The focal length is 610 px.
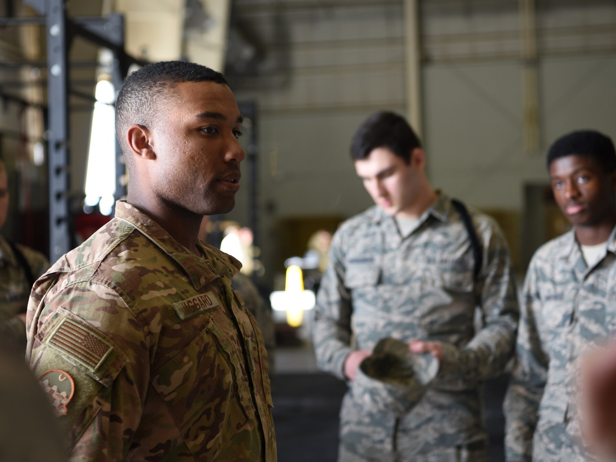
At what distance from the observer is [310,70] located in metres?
12.1

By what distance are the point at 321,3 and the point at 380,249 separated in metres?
10.7

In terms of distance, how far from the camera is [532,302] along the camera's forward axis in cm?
190

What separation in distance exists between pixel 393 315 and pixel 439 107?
382 inches

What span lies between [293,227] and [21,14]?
6.86 m

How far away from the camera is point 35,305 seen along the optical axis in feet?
3.18

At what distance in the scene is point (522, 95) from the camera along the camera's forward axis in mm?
10921

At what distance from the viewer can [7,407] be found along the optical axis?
40 centimetres

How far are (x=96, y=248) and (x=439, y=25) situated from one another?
37.2 ft

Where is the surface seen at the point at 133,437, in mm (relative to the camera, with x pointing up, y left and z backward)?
(-295, 249, -875)

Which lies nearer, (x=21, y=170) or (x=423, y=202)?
(x=423, y=202)

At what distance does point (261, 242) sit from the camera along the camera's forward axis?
477 inches

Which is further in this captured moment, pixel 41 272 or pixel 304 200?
pixel 304 200

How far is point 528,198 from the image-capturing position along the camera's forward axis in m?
11.1

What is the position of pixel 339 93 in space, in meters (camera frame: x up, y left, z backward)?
(2.70, -0.63, -12.01)

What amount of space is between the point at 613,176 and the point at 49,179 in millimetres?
2270

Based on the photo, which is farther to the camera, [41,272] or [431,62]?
[431,62]

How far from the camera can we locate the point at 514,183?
10938 mm

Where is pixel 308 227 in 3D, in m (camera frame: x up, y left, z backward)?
(0.07, -0.01, -12.28)

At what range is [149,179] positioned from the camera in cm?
105

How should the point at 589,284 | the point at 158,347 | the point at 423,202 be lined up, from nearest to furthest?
the point at 158,347 < the point at 589,284 < the point at 423,202

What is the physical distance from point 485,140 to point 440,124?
0.86 meters

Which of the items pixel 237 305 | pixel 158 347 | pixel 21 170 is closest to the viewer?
pixel 158 347
